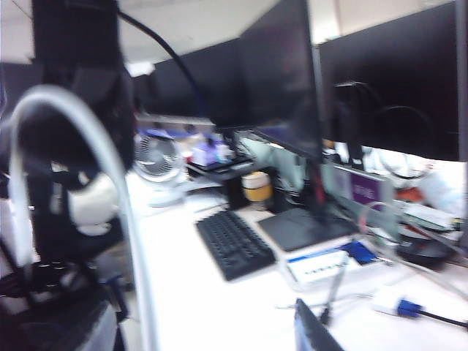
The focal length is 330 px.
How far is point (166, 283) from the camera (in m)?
0.81
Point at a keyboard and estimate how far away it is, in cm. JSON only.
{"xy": [239, 252], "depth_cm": 82.4}
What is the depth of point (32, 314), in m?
1.33
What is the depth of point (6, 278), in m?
1.35
